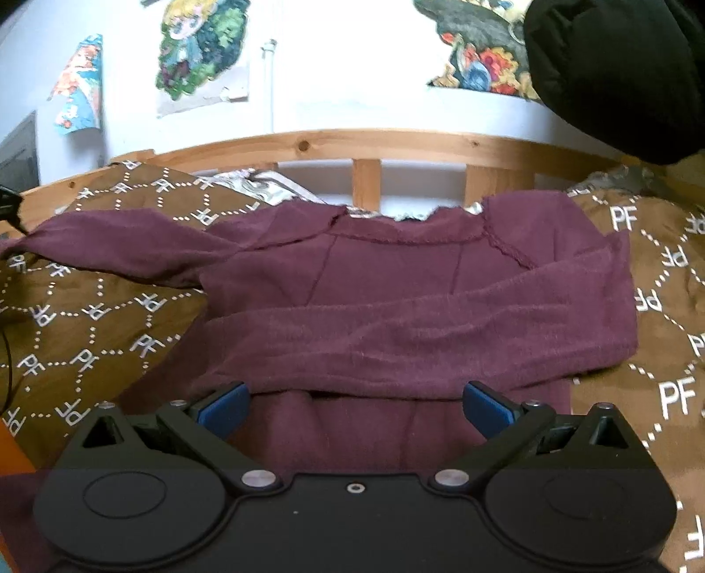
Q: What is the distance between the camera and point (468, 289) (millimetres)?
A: 276 millimeters.
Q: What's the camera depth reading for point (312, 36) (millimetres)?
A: 471 millimeters.
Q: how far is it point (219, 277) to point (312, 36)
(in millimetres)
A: 508 millimeters.
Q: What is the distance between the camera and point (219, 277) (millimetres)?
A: 320 millimeters.
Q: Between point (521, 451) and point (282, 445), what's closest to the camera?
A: Point (521, 451).
